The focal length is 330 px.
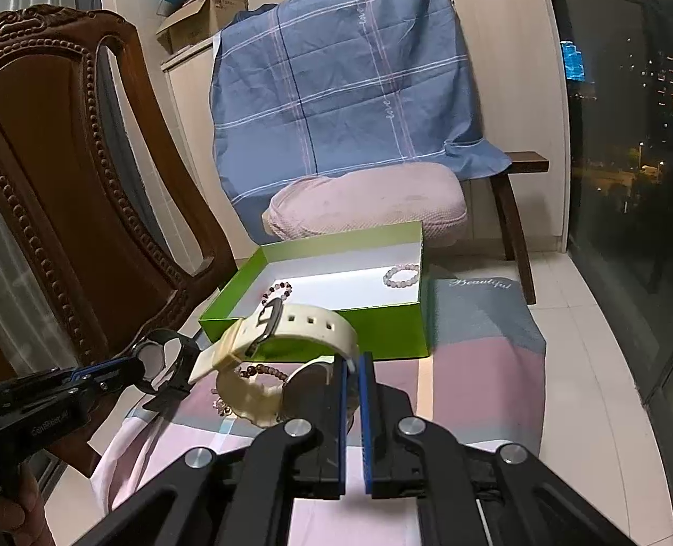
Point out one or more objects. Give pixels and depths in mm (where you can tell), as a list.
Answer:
- striped cloth (482, 360): 296 mm
- cream watch (275, 350)

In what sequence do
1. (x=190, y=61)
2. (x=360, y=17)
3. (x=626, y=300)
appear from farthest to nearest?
(x=190, y=61), (x=360, y=17), (x=626, y=300)

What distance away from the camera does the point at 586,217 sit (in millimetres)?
925

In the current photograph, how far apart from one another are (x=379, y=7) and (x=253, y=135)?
638 millimetres

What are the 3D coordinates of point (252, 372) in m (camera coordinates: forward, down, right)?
(0.378, 0.121, -0.104)

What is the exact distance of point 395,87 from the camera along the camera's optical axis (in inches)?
37.52

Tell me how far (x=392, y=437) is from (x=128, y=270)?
0.40 m

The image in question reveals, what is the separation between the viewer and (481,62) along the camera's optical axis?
2.775 feet

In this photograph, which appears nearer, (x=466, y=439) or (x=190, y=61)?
(x=466, y=439)

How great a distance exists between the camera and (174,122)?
4.112ft

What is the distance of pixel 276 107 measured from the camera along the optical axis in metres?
1.05

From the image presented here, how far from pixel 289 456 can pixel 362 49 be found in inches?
45.47

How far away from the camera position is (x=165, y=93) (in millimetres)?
1177

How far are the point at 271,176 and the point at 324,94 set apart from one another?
338 millimetres

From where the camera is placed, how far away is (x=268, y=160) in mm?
1087

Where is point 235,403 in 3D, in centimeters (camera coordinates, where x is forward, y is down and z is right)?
(13.6, 5.9, -4.7)

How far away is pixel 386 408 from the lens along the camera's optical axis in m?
0.09

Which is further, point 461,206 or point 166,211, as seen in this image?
point 166,211
